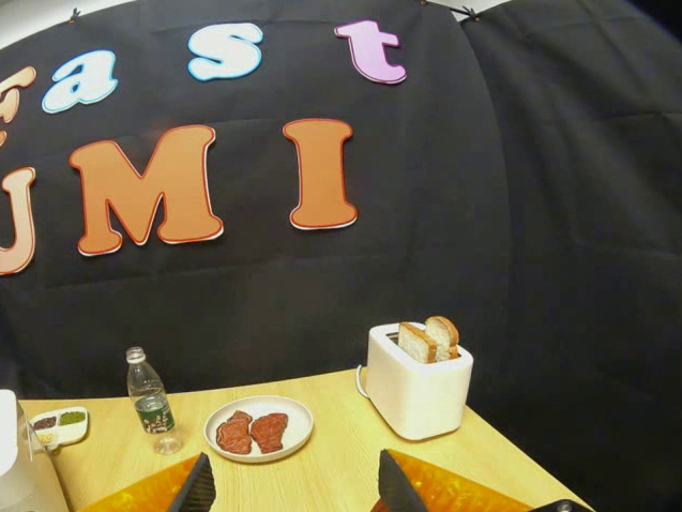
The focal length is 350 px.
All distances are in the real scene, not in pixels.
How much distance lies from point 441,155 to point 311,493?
2.946 ft

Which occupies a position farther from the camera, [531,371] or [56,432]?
[531,371]

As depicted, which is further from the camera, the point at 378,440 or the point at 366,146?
the point at 366,146

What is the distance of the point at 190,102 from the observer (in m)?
0.687

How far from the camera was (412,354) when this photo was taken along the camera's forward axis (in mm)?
530

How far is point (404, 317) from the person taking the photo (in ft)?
2.892

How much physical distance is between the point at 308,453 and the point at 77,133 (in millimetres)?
956

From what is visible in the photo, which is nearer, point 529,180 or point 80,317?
point 80,317

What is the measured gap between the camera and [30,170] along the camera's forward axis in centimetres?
57.6

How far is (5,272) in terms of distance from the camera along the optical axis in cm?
57.4

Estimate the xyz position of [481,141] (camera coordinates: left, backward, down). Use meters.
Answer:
(-0.413, -0.887, -0.385)

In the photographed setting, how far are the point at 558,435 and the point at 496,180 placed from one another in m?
0.805

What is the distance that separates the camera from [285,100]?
749 millimetres

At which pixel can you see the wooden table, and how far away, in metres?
[286, 492], 0.368 metres

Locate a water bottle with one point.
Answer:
[150,401]

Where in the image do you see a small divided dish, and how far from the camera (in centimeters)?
[58, 425], 45.1 centimeters

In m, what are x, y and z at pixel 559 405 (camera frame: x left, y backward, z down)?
(-0.586, -0.668, 0.394)

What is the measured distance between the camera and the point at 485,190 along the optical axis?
903 millimetres

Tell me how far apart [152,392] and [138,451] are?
0.534ft

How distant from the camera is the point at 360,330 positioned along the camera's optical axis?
0.853 m
